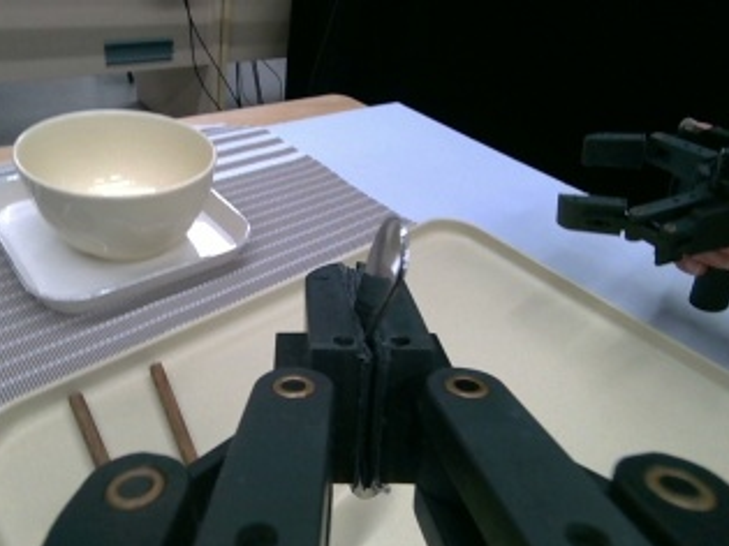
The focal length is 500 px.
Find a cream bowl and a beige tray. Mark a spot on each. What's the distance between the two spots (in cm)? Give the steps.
Cream bowl: pixel (112, 165), depth ~ 36.3 cm
Beige tray: pixel (623, 394), depth ~ 30.1 cm
Difference across the image ~ 36.5 cm
Depth difference = 36.3 - 30.1 = 6.2 cm
Total distance = sqrt(difference across the image**2 + depth difference**2) = sqrt(36.5**2 + 6.2**2) = 37.0 cm
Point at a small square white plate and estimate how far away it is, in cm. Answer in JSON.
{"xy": [79, 283], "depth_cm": 31.0}
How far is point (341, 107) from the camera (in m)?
0.692
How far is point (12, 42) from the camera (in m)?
1.239
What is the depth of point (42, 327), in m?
0.281
